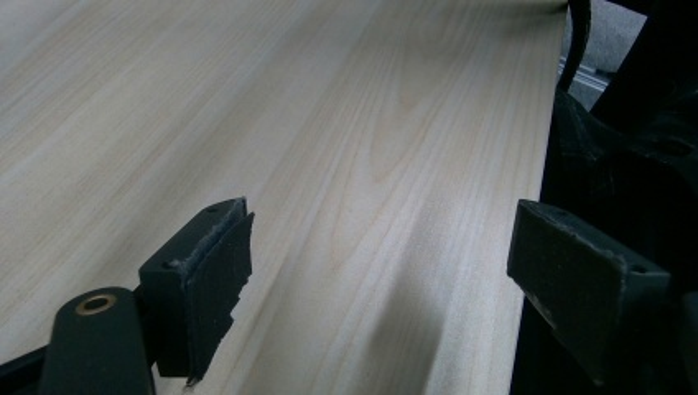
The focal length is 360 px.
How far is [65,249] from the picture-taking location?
0.390ft

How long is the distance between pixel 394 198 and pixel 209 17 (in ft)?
0.424

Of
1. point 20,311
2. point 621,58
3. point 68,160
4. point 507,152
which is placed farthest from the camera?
point 621,58

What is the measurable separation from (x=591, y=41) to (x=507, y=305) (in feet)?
5.101

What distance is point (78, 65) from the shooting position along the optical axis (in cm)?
15.3

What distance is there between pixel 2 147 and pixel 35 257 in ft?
0.158

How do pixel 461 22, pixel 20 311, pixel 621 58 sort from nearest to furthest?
pixel 20 311 → pixel 461 22 → pixel 621 58

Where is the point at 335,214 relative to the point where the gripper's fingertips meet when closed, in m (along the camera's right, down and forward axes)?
(-0.015, -0.001, 0.025)

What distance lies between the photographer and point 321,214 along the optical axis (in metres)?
0.138

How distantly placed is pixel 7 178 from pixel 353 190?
12.5 centimetres

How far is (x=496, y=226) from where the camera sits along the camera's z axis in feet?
0.483

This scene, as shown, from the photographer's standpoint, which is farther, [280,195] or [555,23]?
[555,23]

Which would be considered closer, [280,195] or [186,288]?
[186,288]

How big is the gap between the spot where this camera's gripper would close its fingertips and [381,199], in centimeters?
3.2

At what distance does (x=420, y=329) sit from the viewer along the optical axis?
0.124 meters

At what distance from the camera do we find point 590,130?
0.271 m

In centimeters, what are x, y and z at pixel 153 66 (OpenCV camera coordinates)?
(-8.7, -5.8, 15.8)

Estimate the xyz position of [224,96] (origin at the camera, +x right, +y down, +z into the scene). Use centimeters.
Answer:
(-5.5, -4.5, 15.6)

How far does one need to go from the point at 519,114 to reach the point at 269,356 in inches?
6.20

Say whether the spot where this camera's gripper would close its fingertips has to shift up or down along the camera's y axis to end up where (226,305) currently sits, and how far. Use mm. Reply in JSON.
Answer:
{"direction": "down", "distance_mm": 17}

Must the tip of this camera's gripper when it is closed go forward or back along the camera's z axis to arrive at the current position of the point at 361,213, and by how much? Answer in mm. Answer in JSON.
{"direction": "forward", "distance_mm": 27}

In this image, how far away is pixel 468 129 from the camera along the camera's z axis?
16.8 cm

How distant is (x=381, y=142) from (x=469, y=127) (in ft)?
0.149

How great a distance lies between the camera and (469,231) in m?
0.144

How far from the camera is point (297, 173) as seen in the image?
14.5cm

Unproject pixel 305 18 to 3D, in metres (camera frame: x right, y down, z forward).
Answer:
(-0.023, -0.093, 0.186)

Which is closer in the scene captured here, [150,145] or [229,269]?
[229,269]
